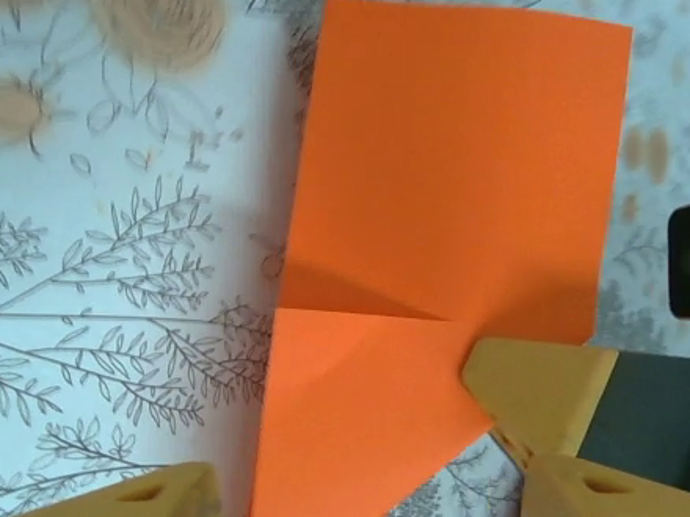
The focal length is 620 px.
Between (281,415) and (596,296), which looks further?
(596,296)

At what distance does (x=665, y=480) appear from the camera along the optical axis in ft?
0.528

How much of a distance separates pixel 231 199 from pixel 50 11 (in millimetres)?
71

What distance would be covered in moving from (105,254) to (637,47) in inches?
13.96

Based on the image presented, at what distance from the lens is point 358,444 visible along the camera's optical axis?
174mm

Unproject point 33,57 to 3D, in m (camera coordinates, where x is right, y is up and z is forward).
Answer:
(-0.079, 0.051, 0.157)

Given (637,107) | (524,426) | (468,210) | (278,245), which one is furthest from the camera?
(637,107)

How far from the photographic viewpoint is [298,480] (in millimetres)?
170

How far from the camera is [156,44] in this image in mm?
178

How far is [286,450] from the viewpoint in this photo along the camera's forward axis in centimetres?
16.8

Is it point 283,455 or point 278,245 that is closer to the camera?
point 283,455

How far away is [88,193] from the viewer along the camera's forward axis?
0.554 feet

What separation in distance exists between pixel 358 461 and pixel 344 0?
5.46 inches

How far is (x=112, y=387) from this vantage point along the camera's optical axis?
0.581 feet

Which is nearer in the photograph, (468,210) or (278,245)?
(468,210)

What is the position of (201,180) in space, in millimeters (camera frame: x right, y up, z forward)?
(-44, 24, 191)

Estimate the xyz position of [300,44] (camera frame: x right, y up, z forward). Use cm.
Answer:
(-1.5, 7.3, 21.2)

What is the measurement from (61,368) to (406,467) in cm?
10.0

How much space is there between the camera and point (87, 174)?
0.168 meters

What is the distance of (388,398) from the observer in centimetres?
17.6

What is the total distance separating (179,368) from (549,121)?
0.137 m

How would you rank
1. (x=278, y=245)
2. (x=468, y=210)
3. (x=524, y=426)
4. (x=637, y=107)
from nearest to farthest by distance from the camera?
(x=524, y=426)
(x=468, y=210)
(x=278, y=245)
(x=637, y=107)

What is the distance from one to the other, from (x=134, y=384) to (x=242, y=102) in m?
0.093
